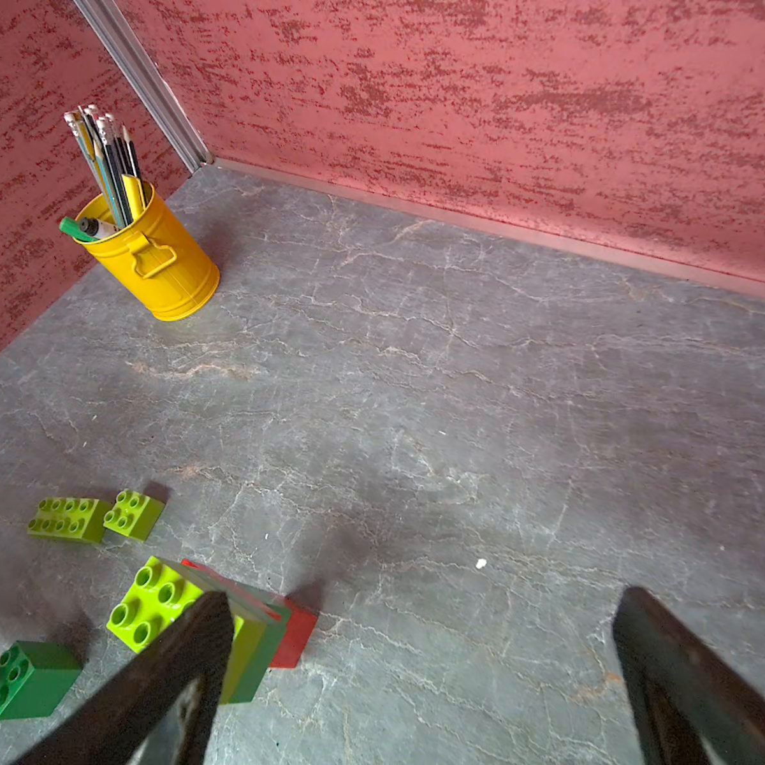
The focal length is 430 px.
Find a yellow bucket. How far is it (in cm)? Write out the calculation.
Position in the image: (153, 256)
Endpoints: (127, 288), (186, 231)
Span in pixels = √((186 − 127)² + (288 − 231)²) = 82 px
Physical span ≈ 8.5 cm
Depth = focal length × physical span ÷ span in pixels = 430 × 8.5 ÷ 82 = 44.6 cm
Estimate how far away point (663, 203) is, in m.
0.367
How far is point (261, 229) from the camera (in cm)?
56.7
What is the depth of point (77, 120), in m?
0.408
